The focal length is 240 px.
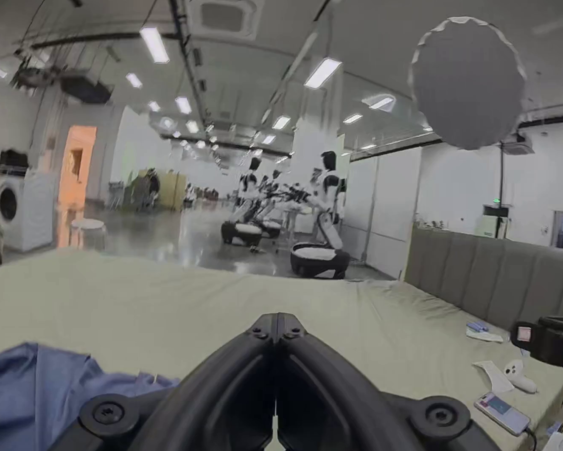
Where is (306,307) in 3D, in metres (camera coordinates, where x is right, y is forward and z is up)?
(0.096, 0.874, -0.308)

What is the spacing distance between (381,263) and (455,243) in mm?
2431

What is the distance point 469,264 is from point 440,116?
966mm

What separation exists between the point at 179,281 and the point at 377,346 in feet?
2.515

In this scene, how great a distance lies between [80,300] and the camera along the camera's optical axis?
21.33 inches

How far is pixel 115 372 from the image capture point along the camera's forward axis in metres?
0.340

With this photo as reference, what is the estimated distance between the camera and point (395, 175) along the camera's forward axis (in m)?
3.143

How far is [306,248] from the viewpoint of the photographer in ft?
9.613

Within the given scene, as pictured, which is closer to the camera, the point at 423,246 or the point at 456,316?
the point at 456,316

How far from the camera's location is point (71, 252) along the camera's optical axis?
87.6 centimetres

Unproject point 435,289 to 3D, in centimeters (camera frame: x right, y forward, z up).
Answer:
(80.8, 107.9, -34.8)

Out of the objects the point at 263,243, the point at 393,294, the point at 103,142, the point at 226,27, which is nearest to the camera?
the point at 393,294

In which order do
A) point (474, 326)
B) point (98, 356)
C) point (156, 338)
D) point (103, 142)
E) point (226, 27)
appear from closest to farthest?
point (98, 356) < point (156, 338) < point (474, 326) < point (226, 27) < point (103, 142)

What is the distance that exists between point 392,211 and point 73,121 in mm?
8547

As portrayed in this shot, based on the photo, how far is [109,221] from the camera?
4.387 m

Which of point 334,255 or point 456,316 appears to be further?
point 334,255

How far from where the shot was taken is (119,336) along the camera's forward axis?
0.457 metres

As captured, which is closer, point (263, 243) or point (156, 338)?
point (156, 338)

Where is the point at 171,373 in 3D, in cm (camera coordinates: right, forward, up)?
(-21.9, 39.8, -30.2)

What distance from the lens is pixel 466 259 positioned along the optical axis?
0.911 metres

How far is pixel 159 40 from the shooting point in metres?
3.040

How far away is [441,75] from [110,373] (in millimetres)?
1946

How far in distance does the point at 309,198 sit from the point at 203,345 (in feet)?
7.499
